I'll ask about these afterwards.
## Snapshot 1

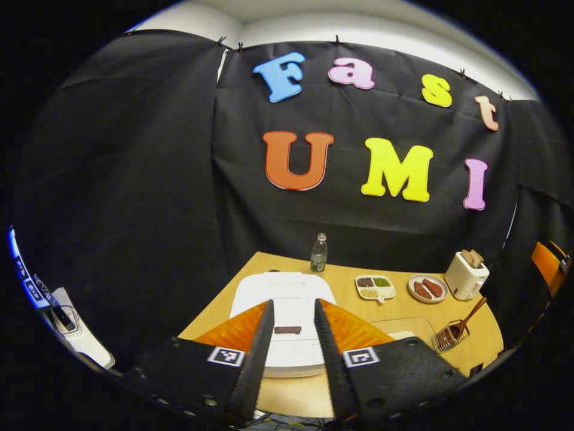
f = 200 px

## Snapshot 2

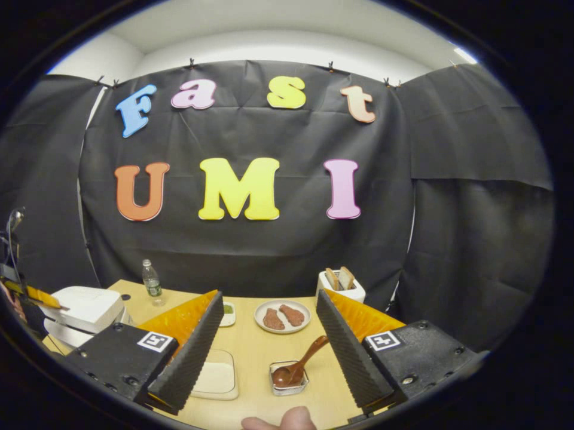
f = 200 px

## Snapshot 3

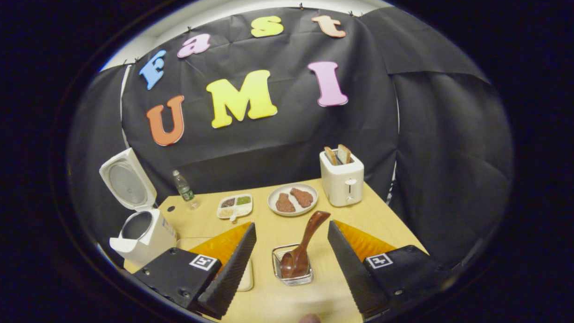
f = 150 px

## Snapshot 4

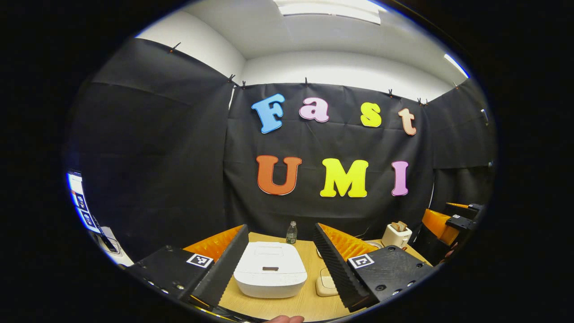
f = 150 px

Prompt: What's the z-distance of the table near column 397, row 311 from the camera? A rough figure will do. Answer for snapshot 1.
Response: roughly 0.49 meters

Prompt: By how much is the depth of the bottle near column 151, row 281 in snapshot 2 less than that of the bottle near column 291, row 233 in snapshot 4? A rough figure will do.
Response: 0.16 meters

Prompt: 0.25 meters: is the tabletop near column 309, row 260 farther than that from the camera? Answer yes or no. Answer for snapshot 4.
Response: yes

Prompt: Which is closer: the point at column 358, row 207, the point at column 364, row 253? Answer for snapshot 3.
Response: the point at column 364, row 253

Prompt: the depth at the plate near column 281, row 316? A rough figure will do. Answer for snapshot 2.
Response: roughly 0.62 meters

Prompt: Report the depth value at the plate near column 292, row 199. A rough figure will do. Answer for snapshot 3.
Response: roughly 0.61 meters

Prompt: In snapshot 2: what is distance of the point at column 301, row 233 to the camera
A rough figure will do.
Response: roughly 0.88 meters

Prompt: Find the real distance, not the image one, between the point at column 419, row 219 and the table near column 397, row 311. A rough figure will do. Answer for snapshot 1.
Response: roughly 0.52 meters

